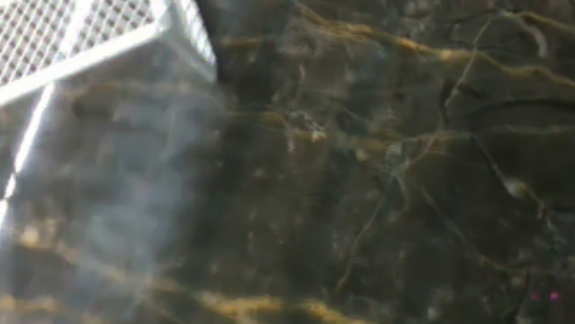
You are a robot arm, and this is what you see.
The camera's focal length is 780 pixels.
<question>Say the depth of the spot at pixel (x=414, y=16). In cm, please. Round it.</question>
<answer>29 centimetres</answer>
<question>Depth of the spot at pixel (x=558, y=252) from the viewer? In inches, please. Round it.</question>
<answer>10 inches</answer>
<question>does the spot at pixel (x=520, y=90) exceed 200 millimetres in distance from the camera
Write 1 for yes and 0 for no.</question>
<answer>1</answer>
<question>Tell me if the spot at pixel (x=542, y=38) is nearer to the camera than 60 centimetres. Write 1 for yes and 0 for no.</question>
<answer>1</answer>
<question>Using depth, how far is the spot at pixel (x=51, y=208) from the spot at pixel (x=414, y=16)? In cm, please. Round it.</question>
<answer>15 centimetres</answer>
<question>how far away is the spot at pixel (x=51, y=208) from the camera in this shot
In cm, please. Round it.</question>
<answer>30 centimetres</answer>
